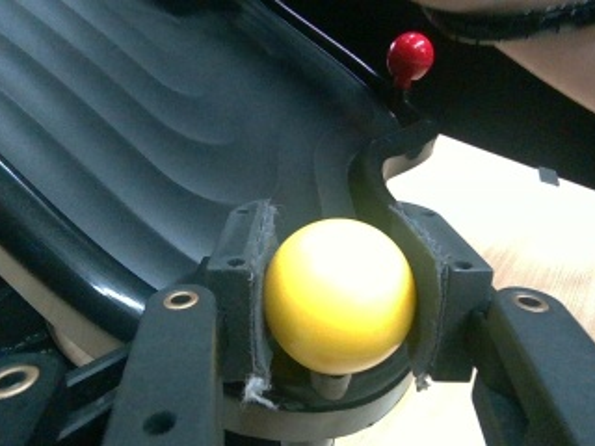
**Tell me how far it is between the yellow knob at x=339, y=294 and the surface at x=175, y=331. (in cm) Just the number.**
3.3

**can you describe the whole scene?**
a black gripper with frayed pads on its jaws is holding a yellow ball that sits on a short stem. behind it is a glossy black, curved object with wavy ridges, and a small red ball stands on a stem further back. a light wood-look surface is on the right, with a dark area beyond it and what looks like a bit of someone's skin in the top corner.

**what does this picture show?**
a black gripper has its jaws around a shiny yellow ball at the end of a glossy black object with a rippled surface.

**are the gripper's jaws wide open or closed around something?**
closed around something

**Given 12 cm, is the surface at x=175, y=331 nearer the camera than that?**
Yep

